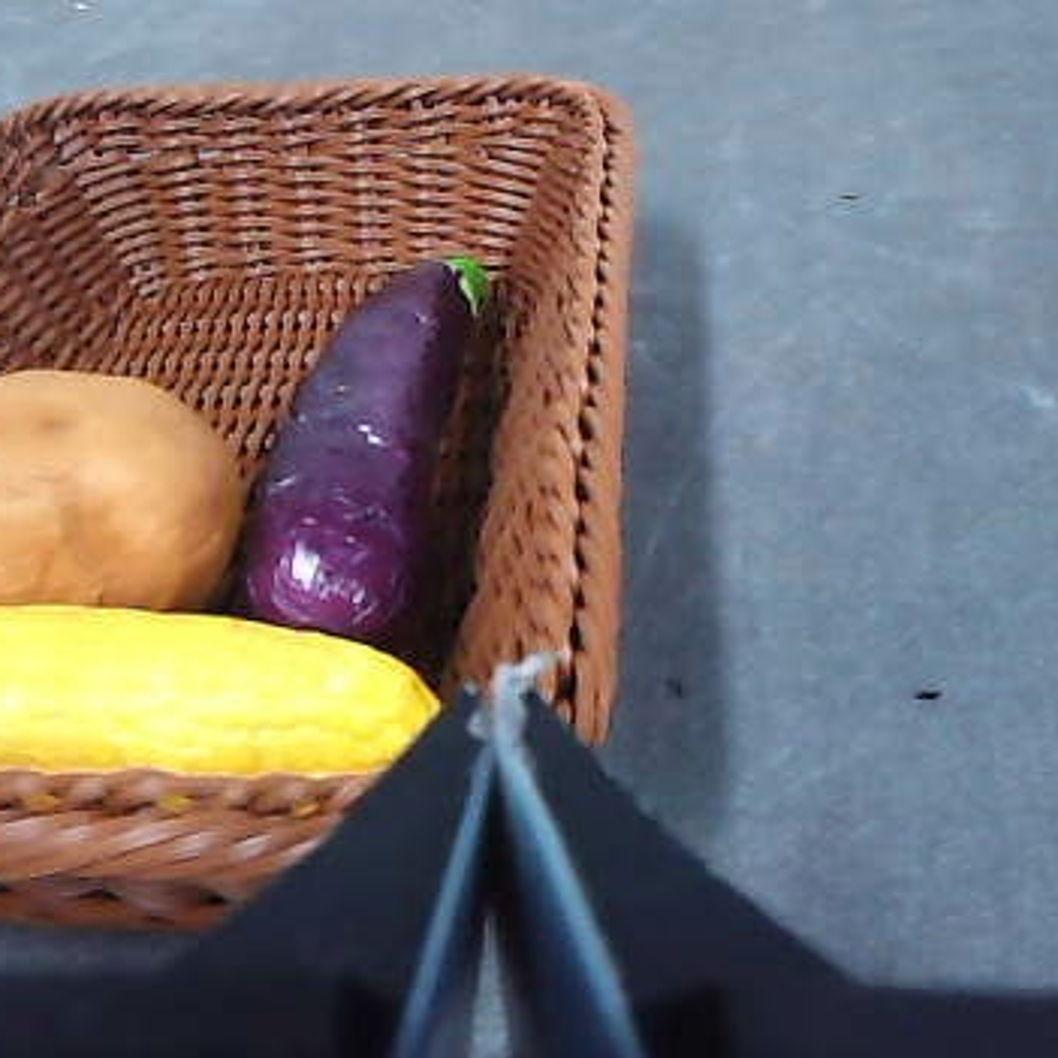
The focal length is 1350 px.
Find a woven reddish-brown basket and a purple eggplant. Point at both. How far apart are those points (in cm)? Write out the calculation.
Woven reddish-brown basket: at (170, 233), depth ≈ 42.5 cm
Purple eggplant: at (339, 525), depth ≈ 26.2 cm
Gap across the image ≈ 11.1 cm
Depth gap = 42.5 − 26.2 = 16.3 cm
Total distance = √(gap across the image² + depth gap²) = √(11.1² + 16.3²) = 19.7 cm
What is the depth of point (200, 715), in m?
0.227
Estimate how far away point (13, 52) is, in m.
0.646
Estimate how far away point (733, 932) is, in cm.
8.4
